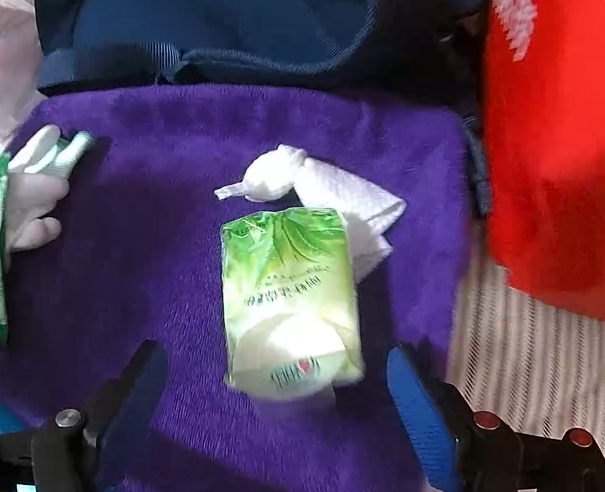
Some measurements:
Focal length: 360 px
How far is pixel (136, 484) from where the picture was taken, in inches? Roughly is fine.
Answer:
About 4 inches.
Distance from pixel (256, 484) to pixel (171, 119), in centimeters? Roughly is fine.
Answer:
About 21 centimeters.
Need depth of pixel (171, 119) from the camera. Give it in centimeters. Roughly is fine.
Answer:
About 21 centimeters.
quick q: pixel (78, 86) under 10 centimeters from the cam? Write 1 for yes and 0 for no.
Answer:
0
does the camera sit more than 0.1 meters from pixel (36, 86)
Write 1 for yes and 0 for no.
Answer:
1
